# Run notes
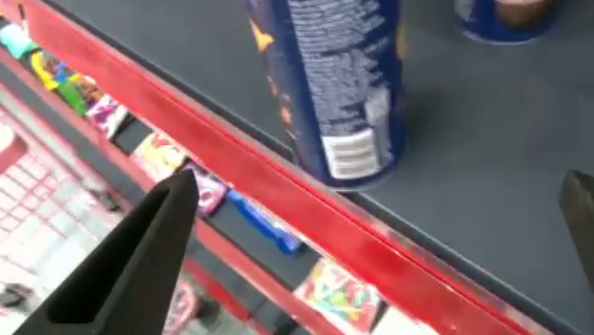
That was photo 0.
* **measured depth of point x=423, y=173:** 261 millimetres.
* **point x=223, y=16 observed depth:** 416 millimetres.
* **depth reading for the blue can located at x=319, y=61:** 191 millimetres.
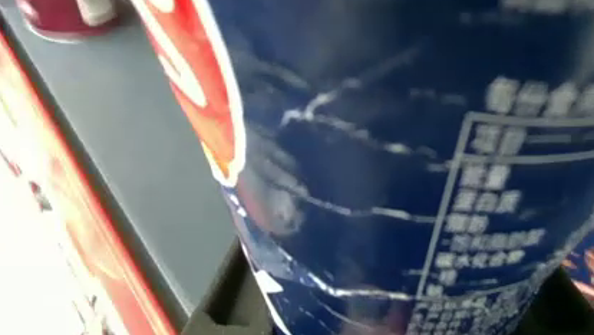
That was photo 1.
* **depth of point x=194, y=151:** 313 millimetres.
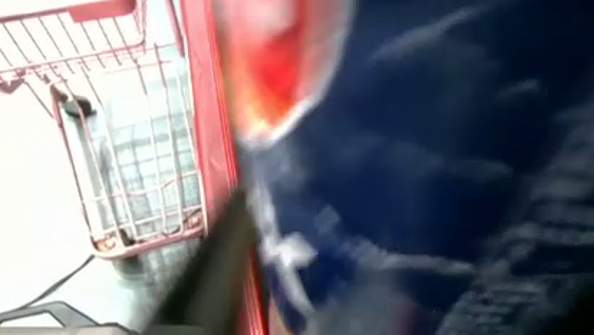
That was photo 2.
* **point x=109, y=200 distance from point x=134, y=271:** 192 millimetres.
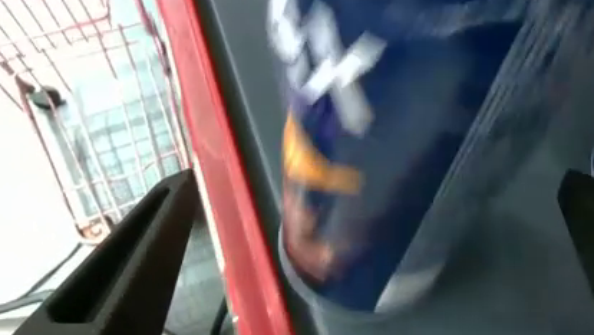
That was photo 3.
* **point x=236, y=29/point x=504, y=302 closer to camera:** Point x=504, y=302.
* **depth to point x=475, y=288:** 183 millimetres.
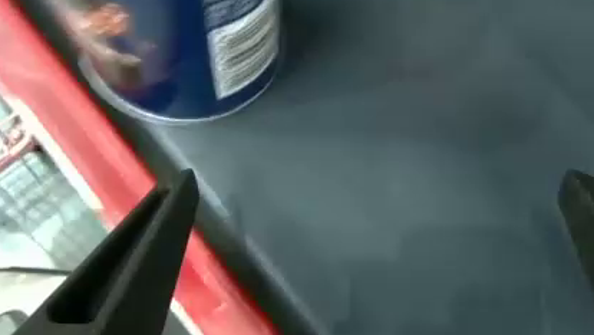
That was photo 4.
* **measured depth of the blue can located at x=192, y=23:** 120 millimetres.
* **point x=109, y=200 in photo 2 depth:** 1199 millimetres.
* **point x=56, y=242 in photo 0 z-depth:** 1372 millimetres.
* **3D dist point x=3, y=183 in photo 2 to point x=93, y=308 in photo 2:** 427 millimetres.
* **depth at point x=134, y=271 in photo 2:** 1128 millimetres.
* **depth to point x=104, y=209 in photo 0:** 1370 millimetres.
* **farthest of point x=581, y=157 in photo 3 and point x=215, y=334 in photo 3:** Point x=215, y=334 in photo 3.
